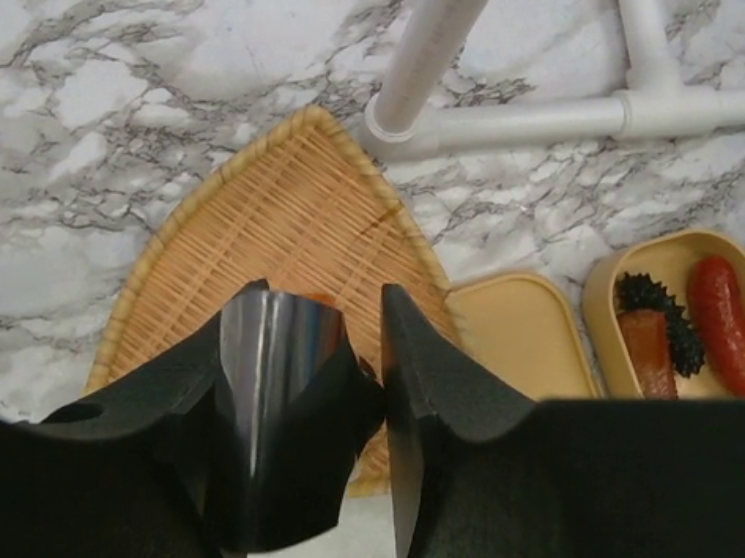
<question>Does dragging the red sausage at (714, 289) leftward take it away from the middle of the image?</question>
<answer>no</answer>
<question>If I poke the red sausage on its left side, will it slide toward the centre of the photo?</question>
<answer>no</answer>
